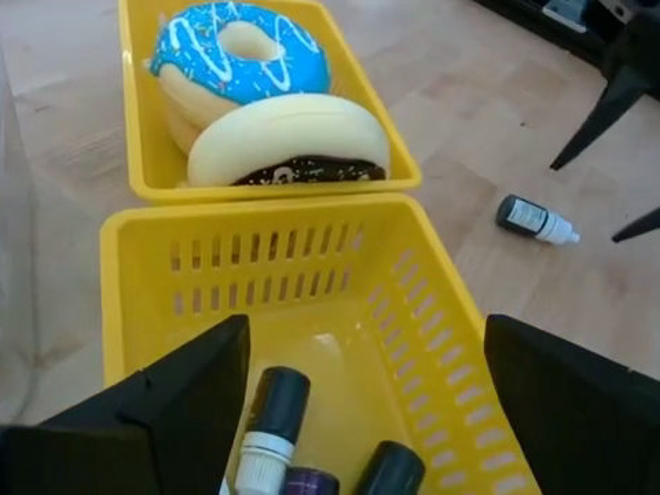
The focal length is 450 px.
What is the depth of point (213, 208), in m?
0.15
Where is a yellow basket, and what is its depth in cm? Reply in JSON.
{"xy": [332, 266], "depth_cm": 18.6}
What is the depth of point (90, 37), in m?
0.28
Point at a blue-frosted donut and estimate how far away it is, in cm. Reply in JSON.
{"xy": [244, 80], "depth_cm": 18.7}
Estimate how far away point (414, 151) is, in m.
0.29
